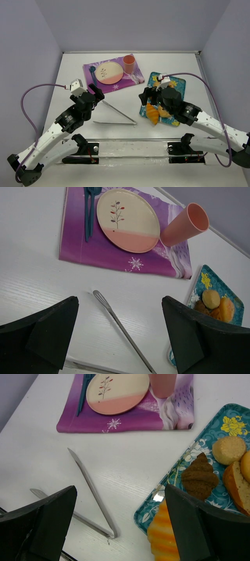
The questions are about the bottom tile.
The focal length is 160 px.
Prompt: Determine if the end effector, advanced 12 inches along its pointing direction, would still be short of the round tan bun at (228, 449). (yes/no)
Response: no

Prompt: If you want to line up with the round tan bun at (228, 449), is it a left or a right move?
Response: right

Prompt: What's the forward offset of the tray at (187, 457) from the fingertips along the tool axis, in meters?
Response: about 0.173 meters

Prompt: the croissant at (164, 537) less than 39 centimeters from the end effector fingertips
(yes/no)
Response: yes

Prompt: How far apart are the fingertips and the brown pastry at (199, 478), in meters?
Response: about 0.210 meters

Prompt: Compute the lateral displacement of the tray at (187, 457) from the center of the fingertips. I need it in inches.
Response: right 6.0 inches

